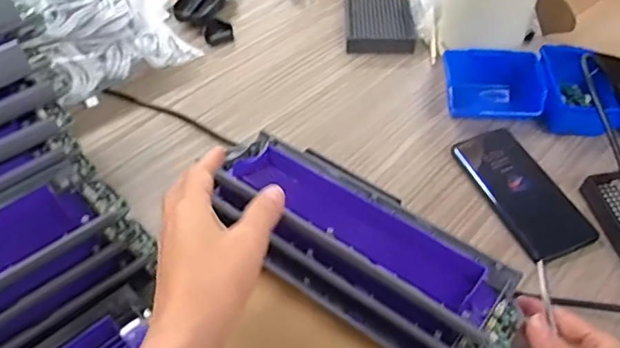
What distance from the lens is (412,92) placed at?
0.651 m

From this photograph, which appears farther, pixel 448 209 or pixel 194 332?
pixel 448 209

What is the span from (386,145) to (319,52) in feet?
0.576

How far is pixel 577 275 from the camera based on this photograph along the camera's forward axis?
0.468 metres

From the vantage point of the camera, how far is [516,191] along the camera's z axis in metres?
0.525

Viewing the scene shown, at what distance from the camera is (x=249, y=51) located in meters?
0.712

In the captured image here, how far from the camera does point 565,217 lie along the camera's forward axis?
0.505m

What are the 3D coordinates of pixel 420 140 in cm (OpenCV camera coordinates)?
(12.6, -3.8, 59.6)

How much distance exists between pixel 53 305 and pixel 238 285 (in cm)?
20.4

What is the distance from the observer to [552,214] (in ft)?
1.662

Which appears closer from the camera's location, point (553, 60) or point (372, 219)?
point (372, 219)

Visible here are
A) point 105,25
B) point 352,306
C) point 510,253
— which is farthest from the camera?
point 105,25

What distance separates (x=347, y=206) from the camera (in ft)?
1.503

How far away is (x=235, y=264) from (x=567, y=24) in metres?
0.541

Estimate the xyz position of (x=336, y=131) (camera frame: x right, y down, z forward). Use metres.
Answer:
(0.031, -0.049, 0.606)

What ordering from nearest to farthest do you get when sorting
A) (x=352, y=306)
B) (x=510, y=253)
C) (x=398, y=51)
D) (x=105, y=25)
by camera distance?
(x=352, y=306), (x=510, y=253), (x=105, y=25), (x=398, y=51)

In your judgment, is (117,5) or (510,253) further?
(117,5)

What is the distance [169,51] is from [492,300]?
1.634ft

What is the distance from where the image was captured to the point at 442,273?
1.371ft

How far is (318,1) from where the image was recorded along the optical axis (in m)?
0.787

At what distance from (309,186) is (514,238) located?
8.18 inches

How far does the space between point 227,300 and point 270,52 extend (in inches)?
19.37

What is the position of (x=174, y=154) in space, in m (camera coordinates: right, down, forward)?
(-0.145, -0.021, 0.579)
